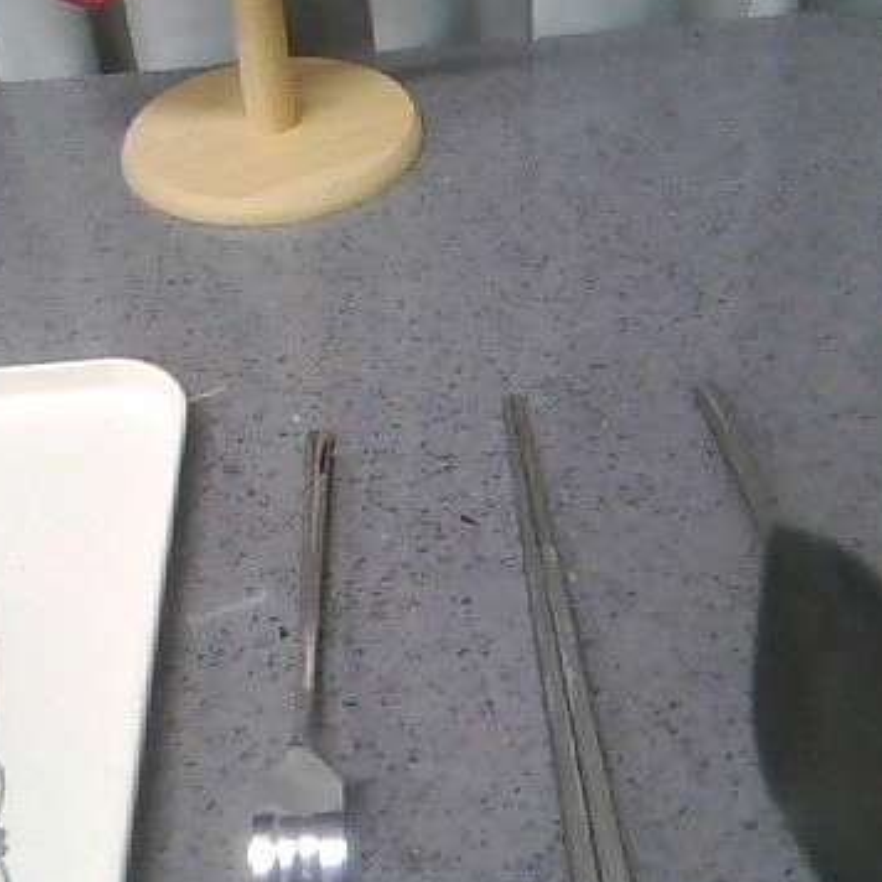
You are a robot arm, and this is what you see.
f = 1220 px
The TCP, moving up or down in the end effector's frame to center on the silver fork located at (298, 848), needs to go 6.6 inches down.
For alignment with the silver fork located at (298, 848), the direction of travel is left.
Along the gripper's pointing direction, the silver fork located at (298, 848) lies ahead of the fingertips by 6.0 inches.
